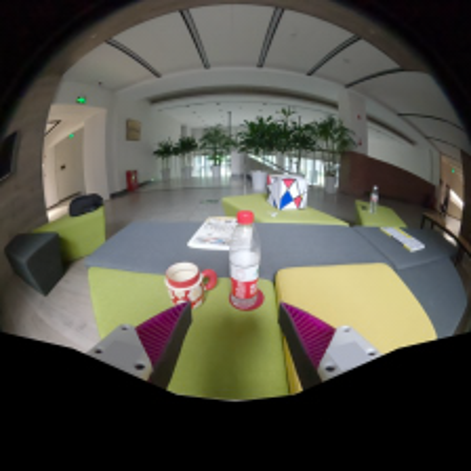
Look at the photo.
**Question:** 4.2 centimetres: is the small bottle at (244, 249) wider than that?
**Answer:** yep

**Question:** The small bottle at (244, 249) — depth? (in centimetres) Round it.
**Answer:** 35 centimetres

